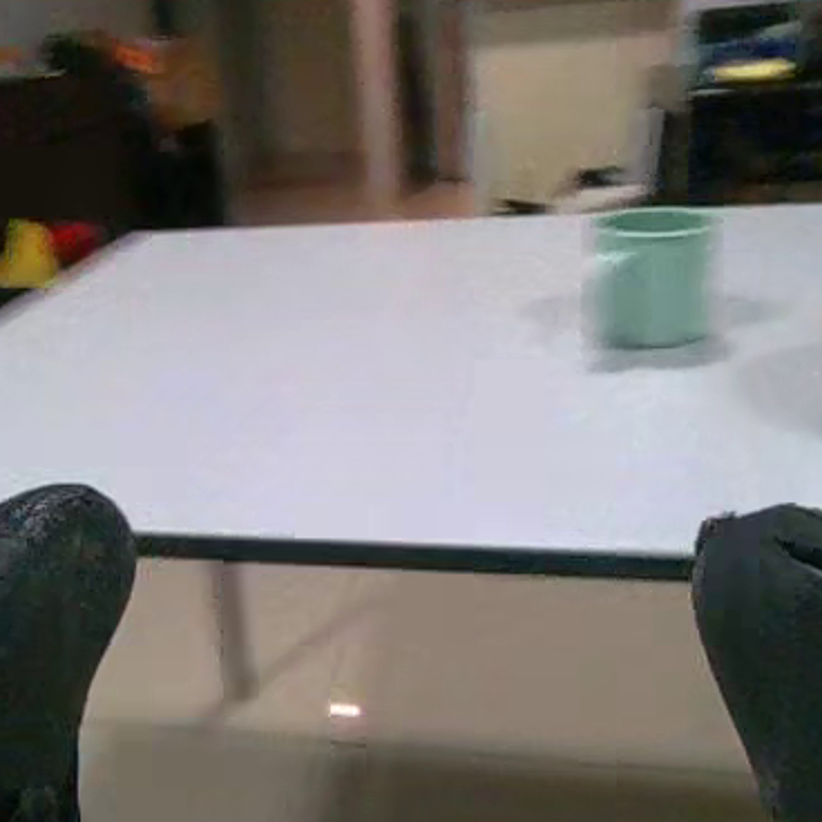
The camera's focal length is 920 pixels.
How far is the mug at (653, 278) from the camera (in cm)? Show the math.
Real span ~ 7.0 cm
Edge pixels: (590, 278), (709, 278)
Span in pixels = 709 - 590 = 119 px
Distance = focal length * real span / span in pixels = 920 * 7.0 / 119 = 54.1 cm
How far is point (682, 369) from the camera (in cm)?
54.4
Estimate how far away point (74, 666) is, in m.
0.084
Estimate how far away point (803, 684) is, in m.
0.079
